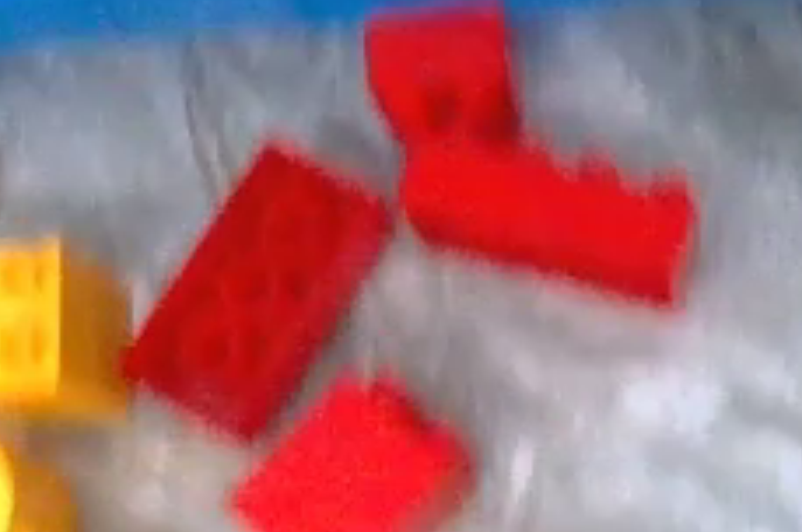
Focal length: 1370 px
1. narrower than 2 inches, the red lego seen at (229, 348)? Answer yes or no.
yes
2. What's the span of the red lego seen at (229, 348) along its longest direction?
Approximately 2.4 inches.
3. What's the distance from my viewpoint to the red lego seen at (229, 348)?
Around 12.0 inches.
